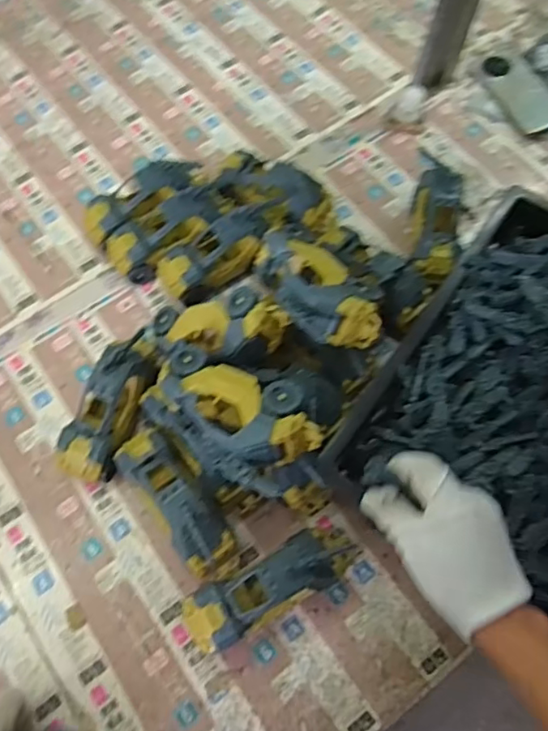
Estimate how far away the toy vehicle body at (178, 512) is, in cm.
61.5
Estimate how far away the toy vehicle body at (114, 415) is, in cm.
67.0
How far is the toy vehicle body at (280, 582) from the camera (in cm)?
57.9
